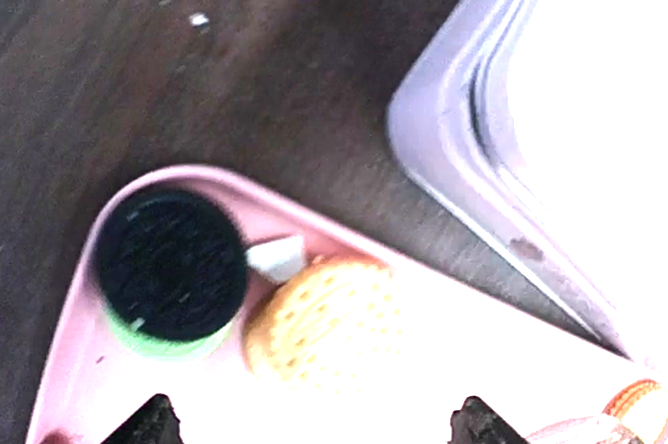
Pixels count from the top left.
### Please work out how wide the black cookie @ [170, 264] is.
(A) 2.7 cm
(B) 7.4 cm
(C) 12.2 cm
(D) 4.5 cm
D

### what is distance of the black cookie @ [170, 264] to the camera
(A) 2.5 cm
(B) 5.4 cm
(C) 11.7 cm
C

